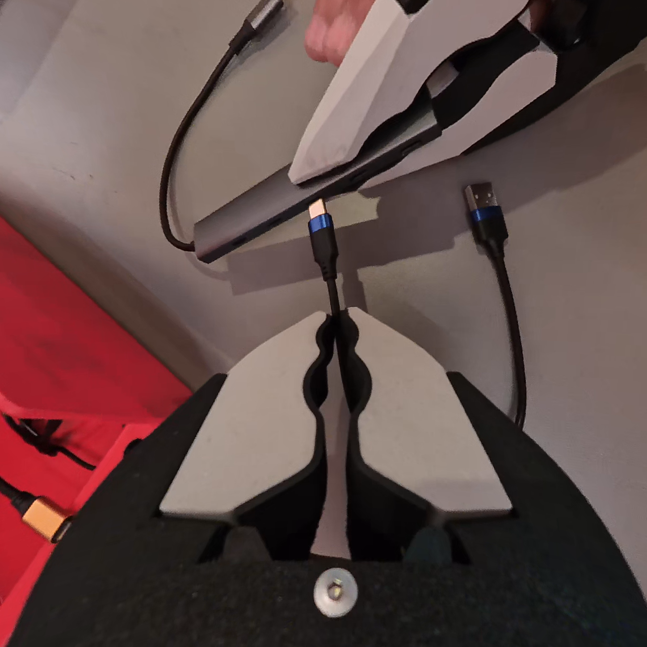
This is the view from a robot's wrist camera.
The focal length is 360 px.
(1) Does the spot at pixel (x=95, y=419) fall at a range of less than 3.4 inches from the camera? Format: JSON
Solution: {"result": false}
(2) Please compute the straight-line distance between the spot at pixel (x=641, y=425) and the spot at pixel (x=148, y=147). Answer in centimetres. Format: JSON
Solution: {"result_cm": 29.9}
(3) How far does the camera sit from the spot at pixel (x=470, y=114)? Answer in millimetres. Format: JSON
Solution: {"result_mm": 137}
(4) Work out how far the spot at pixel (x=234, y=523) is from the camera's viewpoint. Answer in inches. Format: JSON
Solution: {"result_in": 2.4}
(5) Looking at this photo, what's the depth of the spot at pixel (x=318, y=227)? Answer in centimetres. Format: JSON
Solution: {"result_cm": 14.6}
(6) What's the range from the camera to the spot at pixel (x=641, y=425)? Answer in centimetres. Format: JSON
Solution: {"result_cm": 14.3}
